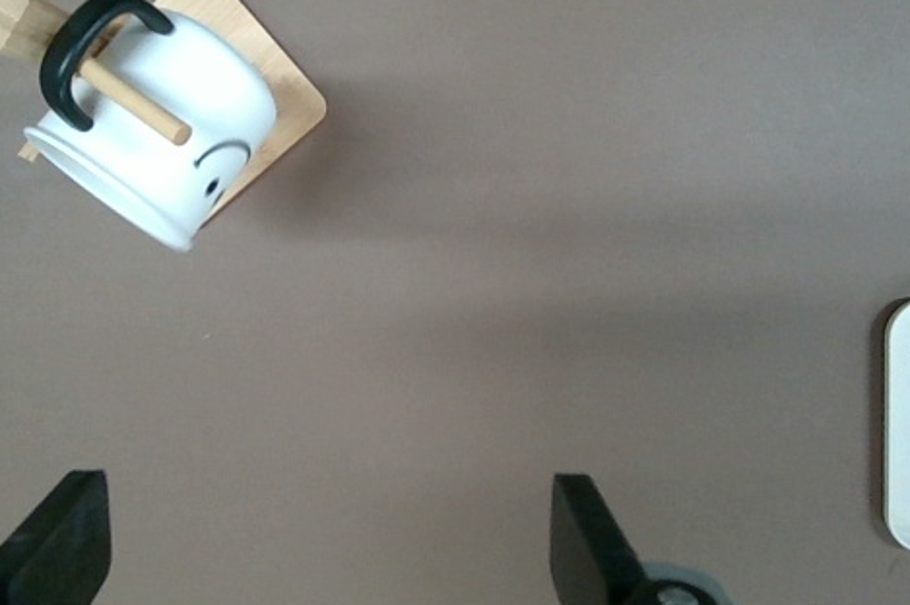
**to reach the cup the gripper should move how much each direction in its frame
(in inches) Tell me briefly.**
It needs 3.5 in left, 2.7 in up and 7.1 in forward.

